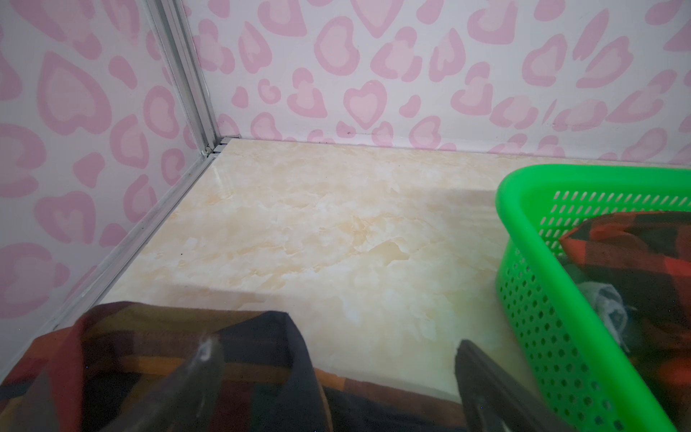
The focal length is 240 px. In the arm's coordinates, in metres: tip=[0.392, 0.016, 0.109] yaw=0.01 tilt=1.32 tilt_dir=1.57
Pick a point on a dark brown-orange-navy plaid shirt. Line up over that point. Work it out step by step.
Dark brown-orange-navy plaid shirt: at (150, 355)
Going straight down, the gripper lands at: (330, 404)
Offset right in the picture: about -0.111 m
Offset up in the picture: about 0.023 m
Picture right, in the arm's axes = (cos(yaw), sin(yaw)) = (cos(0.01), sin(0.01)) = (1.000, 0.010)
Picture up, in the arm's axes = (-sin(yaw), cos(yaw)) = (-0.010, 1.000)
Move = offset right * picture right + offset up * picture up = -0.111 * (1.000, 0.010) + 0.023 * (-0.010, 1.000) = (-0.111, 0.022) m
New position = tip + move = (0.392, 0.016) + (-0.111, 0.022) = (0.281, 0.038) m
Distance to move = sqrt((-0.111)^2 + 0.022^2) = 0.113 m
Lined up before moving (within 0.02 m)? 0.113 >= 0.02, so no
